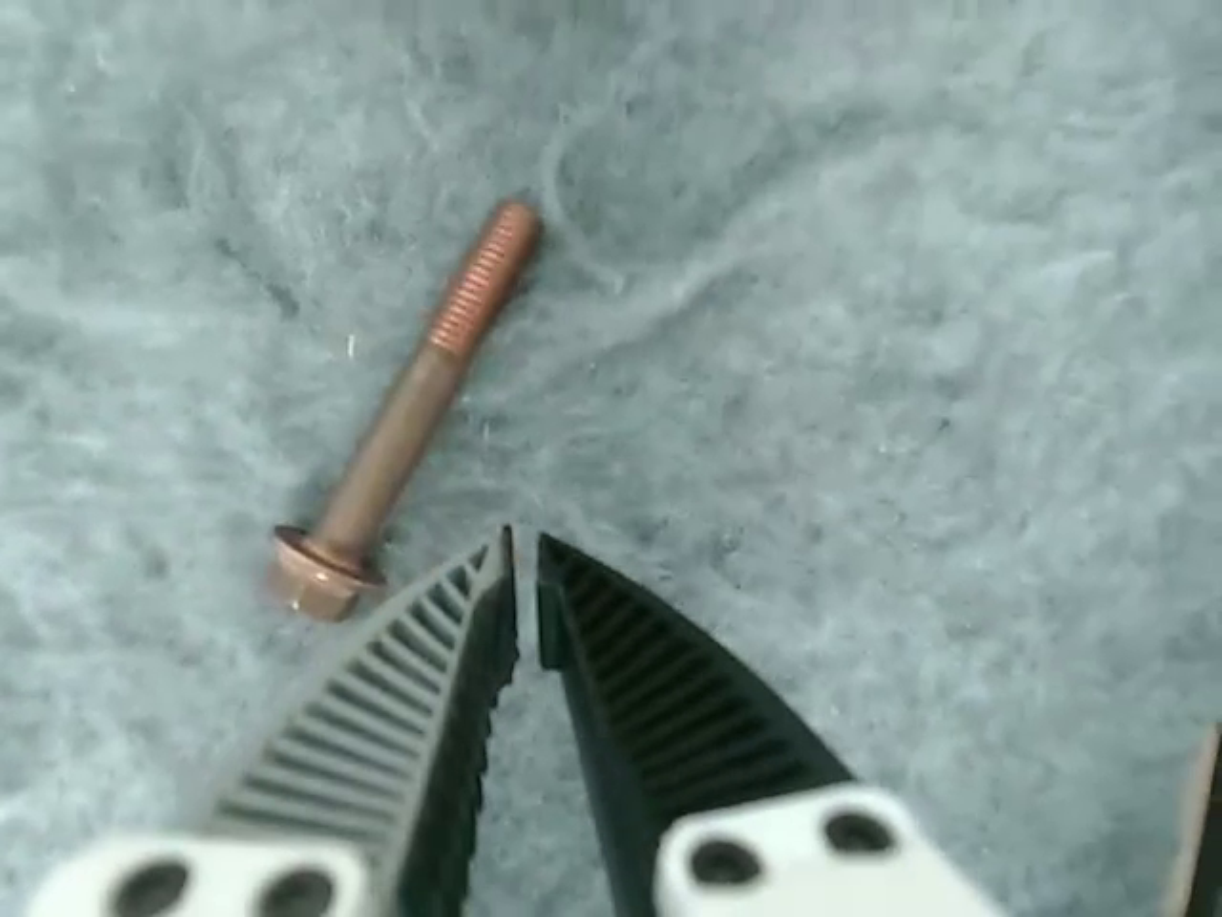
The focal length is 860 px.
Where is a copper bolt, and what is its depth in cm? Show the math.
Pixel: (325, 568)
Edges: (294, 608), (519, 278)
Apparent span = sqrt((519 - 294)^2 + (608 - 278)^2) = 399 px
Actual span: about 6.9 cm
Depth = focal length * actual span / apparent span = 860 * 6.9 / 399 = 14.9 cm
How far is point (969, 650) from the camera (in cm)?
15.5
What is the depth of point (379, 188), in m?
0.14
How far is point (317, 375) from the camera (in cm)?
14.8
